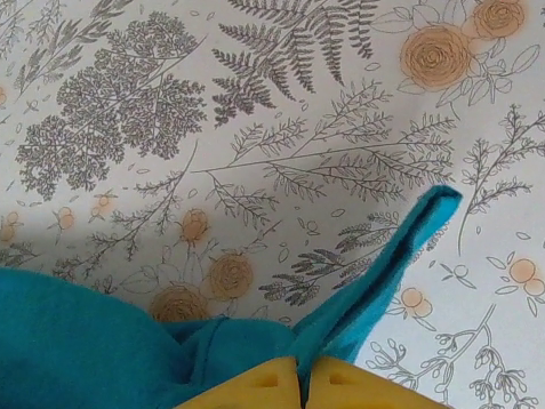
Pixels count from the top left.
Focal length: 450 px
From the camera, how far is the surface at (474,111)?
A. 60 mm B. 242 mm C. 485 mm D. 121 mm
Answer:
B
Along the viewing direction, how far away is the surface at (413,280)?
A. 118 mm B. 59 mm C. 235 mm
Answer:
C
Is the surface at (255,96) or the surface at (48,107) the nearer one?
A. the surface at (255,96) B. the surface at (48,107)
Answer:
A
